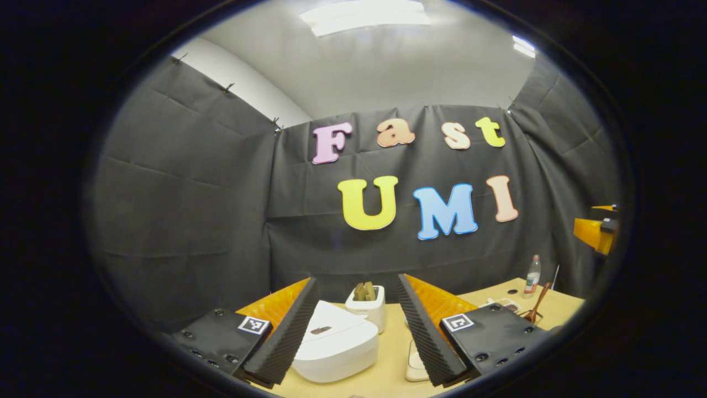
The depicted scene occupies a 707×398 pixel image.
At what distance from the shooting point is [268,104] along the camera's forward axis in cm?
196.5

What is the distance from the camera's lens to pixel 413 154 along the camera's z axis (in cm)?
103.3

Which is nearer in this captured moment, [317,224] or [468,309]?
[468,309]

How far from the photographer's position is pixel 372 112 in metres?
1.209

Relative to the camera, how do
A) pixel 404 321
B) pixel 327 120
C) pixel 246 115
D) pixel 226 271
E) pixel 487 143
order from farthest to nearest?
pixel 327 120 > pixel 246 115 > pixel 487 143 > pixel 226 271 > pixel 404 321

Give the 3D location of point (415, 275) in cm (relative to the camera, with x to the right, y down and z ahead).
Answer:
(34.2, 47.5, 87.6)

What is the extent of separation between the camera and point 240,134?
974 mm

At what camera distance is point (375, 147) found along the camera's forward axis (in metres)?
1.124

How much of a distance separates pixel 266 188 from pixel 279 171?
190mm

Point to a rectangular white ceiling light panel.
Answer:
(365, 15)

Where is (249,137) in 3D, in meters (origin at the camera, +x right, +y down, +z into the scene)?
(-0.784, -0.541, 1.071)

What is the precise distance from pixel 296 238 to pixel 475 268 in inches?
44.69

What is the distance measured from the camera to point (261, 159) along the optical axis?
1.190 m

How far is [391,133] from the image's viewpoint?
111.3 cm

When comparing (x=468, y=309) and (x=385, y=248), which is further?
(x=385, y=248)

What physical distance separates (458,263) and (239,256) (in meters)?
1.296

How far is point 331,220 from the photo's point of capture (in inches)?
41.70

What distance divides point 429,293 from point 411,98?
302.4 cm
